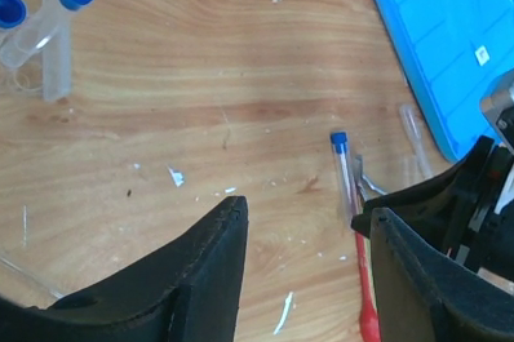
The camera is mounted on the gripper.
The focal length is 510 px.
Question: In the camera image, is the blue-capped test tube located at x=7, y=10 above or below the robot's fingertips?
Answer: The blue-capped test tube located at x=7, y=10 appears above the robot's fingertips in the camera image.

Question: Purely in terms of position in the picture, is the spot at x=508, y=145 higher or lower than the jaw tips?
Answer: In the picture, the spot at x=508, y=145 appears higher than the jaw tips.

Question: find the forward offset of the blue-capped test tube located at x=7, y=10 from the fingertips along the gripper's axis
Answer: 3.4 inches in the pointing direction.

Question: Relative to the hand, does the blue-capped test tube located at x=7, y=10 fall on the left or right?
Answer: Left for the blue-capped test tube located at x=7, y=10.

